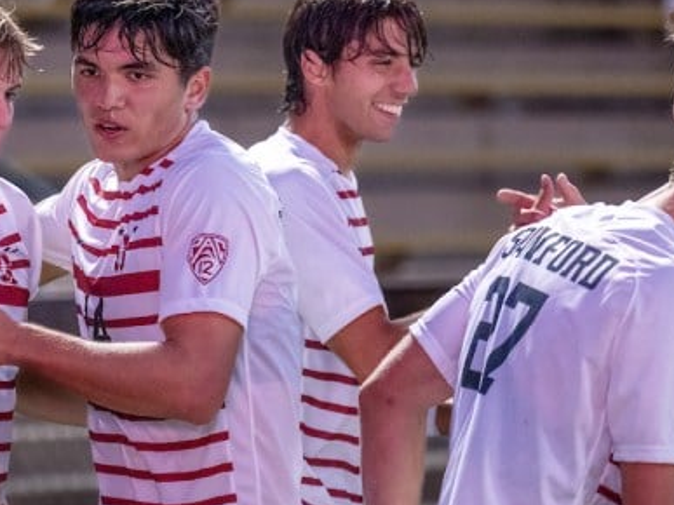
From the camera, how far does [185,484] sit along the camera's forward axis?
805cm

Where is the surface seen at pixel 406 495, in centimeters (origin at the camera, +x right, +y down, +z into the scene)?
(12, 41, 735)

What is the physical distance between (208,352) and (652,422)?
1400 millimetres

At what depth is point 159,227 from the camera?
8018 millimetres

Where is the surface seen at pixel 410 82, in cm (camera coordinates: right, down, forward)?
(16, -37, 949)

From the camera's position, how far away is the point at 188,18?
325 inches

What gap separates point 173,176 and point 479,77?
16.0 meters

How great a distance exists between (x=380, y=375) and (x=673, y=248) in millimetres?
867

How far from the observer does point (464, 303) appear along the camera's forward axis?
734 centimetres

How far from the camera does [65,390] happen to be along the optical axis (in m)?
8.57

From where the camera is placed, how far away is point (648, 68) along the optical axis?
83.0 feet

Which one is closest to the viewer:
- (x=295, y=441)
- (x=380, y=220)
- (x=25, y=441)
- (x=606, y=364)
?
(x=606, y=364)

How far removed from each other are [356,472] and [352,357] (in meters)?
0.49

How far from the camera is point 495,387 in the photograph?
686cm

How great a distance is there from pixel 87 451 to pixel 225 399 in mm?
6816

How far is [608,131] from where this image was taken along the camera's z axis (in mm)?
24521

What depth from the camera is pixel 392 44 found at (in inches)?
373

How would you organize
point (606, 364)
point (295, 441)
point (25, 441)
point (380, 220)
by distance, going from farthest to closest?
point (380, 220) → point (25, 441) → point (295, 441) → point (606, 364)

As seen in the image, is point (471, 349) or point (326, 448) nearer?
point (471, 349)

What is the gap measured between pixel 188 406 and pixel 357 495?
5.25ft

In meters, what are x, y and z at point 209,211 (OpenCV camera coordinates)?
(-0.23, -0.07, 7.88)

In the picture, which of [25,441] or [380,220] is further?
[380,220]

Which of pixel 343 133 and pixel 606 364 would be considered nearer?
pixel 606 364
